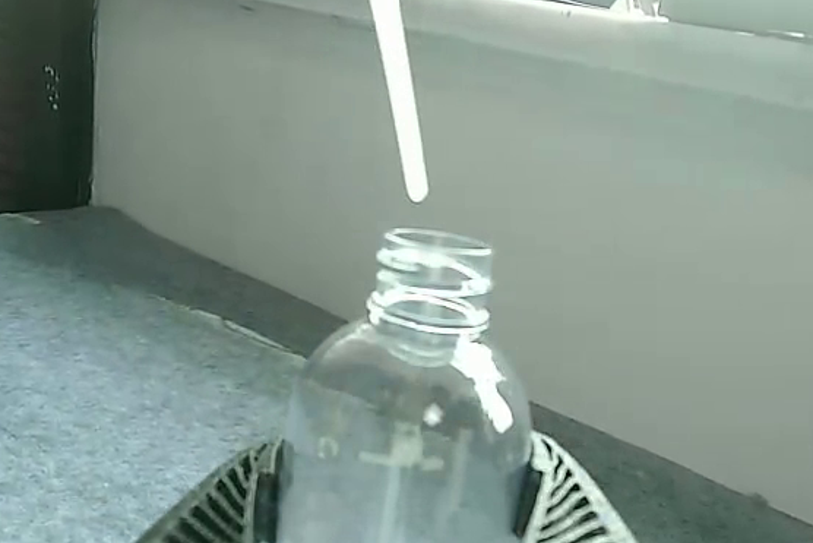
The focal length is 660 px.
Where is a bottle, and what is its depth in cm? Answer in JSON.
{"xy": [410, 428], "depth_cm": 10.5}
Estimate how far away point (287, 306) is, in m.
0.59
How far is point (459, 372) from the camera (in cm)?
10.8
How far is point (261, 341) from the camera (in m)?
0.52
